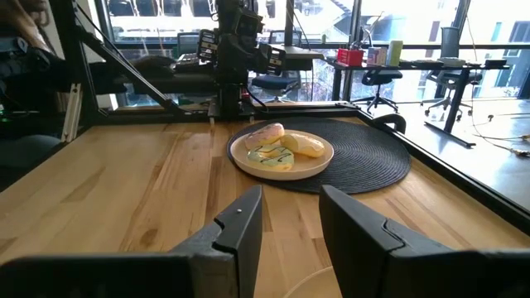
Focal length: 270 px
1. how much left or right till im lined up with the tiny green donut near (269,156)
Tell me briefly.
Probably 1.3 centimeters to the left.
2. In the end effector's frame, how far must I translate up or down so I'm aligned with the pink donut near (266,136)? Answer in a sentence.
The gripper's vertical error to the pink donut near (266,136), expressed in its own frame, is 9.8 centimeters down.
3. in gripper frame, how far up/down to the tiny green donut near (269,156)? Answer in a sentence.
In the end effector's frame, the vertical correction needed to align with the tiny green donut near (269,156) is 12.0 centimeters down.
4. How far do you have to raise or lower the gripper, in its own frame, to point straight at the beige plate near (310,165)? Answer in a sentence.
The gripper's vertical error to the beige plate near (310,165), expressed in its own frame, is 13.8 centimeters down.
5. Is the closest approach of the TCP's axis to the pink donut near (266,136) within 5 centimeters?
no
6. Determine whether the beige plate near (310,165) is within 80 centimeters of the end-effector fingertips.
yes
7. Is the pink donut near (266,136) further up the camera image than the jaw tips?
Yes.
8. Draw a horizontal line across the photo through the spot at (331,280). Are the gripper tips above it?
Yes.
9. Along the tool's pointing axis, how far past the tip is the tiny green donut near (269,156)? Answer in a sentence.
The tiny green donut near (269,156) is 33.6 centimeters ahead.
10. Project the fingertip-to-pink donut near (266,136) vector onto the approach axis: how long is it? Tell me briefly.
38.5 centimeters along the approach axis.
